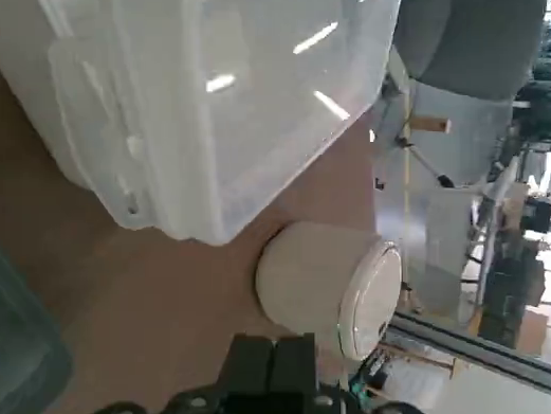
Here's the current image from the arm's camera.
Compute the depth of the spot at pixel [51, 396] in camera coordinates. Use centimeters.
29.6 centimeters
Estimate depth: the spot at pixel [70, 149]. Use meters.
0.241 meters
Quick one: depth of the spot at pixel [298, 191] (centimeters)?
52.5 centimeters
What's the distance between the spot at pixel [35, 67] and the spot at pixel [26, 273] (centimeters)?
14.5 centimeters
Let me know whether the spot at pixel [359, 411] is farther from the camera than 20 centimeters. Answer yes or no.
no
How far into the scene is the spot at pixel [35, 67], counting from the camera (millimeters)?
204 millimeters
